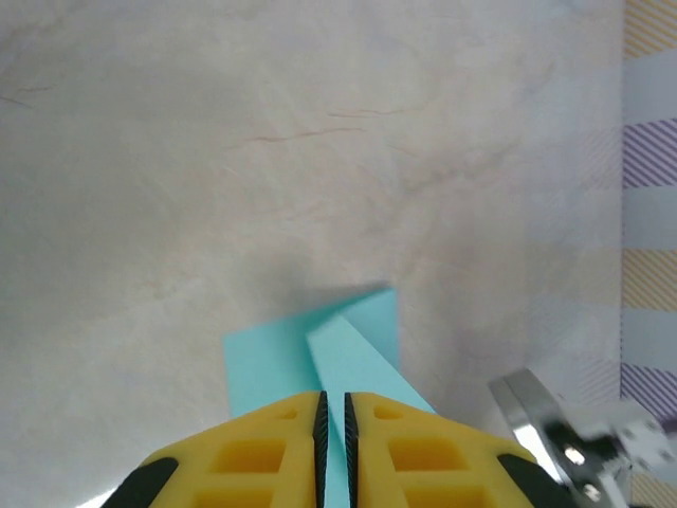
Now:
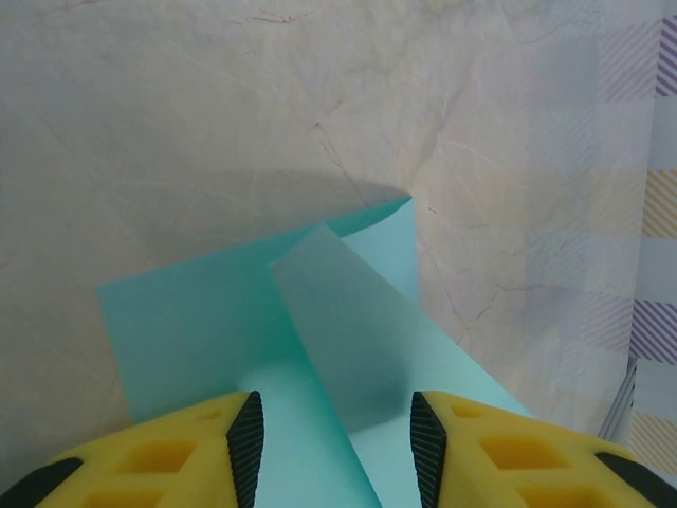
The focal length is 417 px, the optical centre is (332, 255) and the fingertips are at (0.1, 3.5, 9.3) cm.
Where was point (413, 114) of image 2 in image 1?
[399, 251]
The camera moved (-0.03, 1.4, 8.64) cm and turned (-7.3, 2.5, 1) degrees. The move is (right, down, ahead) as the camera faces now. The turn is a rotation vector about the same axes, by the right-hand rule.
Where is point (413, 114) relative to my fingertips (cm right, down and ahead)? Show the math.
Match in image 1: (399, 251)
Lens distortion: small
With the camera's turn undone = (399, 251) rotated by (7.3, -2.5, -1) degrees = (380, 197)
Parallax in y = 197 - 114 = 83 px
Pixels from centre = 197 - 255 = -58 px
Depth = (focal length · move down - pixels from centre · move ahead) / parallax = (417 · 1.4 - (-58) · 8.64) / 83 = (583.8 - (-501.12)) / 83 = 1084.92 / 83 = 13.1 cm
Right of the camera = (x - centre x) · depth / focal length = (413 - 332) · 13.1 / 417 = 2.5 cm
Down from the camera = (y - centre y) · depth / focal length = (114 - 255) · 13.1 / 417 = -4.4 cm
From the fingertips = (right, down, depth) - fingertips = (2.5, -4.4, 13.1) - (0.1, 3.5, 9.3) = (2.4, -7.9, 3.8) cm
Between the fingers? no
